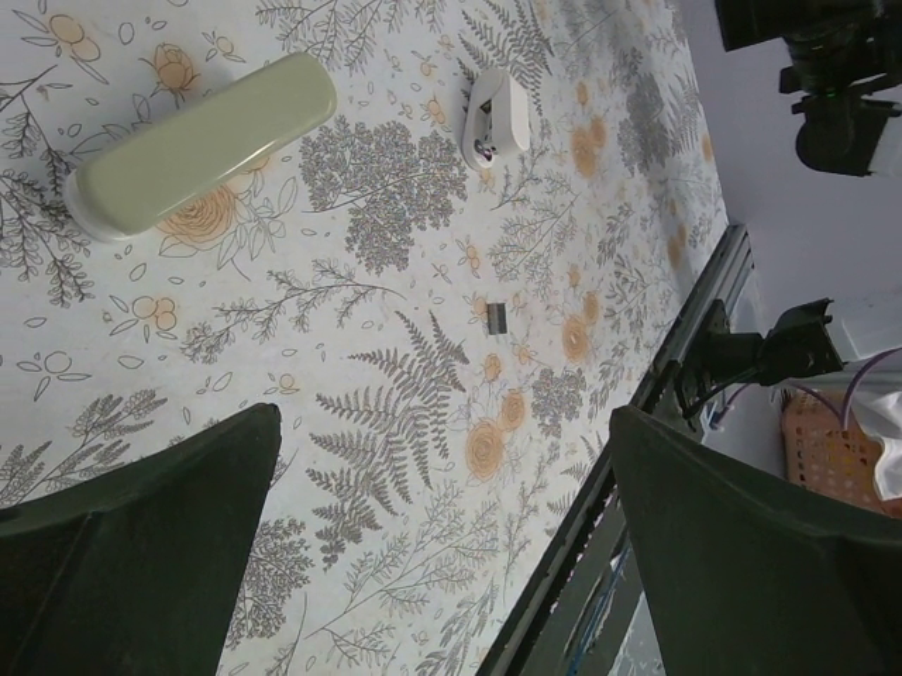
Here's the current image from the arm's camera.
### my fingertips and the stapler located at (496, 130), less than 30 centimeters apart? (Y/N)
Y

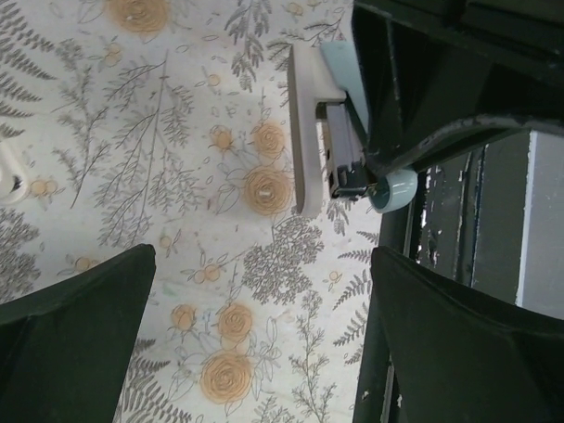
### my fingertips and the stapler located at (326, 89), less than 20 centimeters apart? (Y/N)
Y

